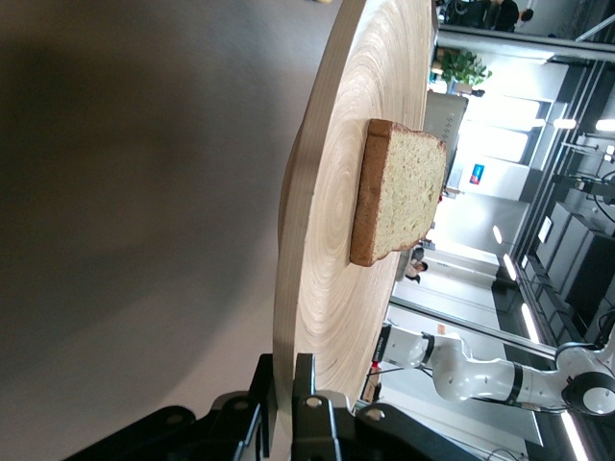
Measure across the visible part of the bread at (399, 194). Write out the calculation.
Physical span ≈ 8.5 cm
Edge pixels: (390, 253), (409, 129)
Apparent span = √((409 - 390)² + (253 - 129)²) = 125 px
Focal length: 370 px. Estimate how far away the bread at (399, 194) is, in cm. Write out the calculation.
Depth = focal length × physical span / apparent span = 370 × 8.5 / 125 = 25.2 cm
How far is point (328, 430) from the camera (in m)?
0.101
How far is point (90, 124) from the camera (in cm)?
16.8
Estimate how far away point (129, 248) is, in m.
0.213
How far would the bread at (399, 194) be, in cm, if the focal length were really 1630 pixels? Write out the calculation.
Depth = focal length × physical span / apparent span = 1630 × 8.5 / 125 = 110.8 cm
